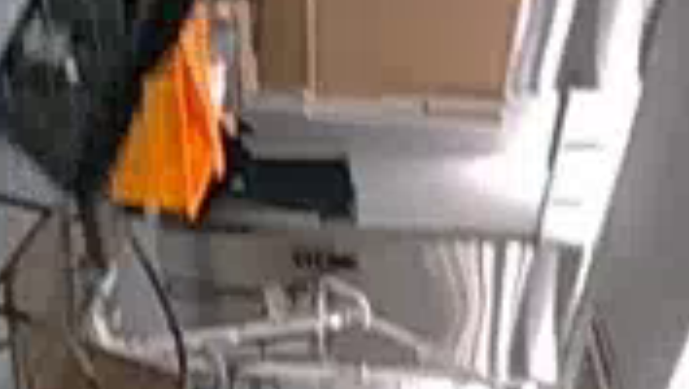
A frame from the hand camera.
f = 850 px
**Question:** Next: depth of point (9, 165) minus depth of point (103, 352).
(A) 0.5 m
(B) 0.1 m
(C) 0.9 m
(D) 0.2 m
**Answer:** (A) 0.5 m

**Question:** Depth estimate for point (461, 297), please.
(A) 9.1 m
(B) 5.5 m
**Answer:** (B) 5.5 m

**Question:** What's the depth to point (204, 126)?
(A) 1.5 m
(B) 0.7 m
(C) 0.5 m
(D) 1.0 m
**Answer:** (A) 1.5 m

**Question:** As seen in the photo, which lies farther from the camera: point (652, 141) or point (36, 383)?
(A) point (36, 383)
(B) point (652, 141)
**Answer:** (B) point (652, 141)

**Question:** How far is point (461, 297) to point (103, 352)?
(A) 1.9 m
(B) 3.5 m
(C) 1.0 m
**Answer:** (B) 3.5 m

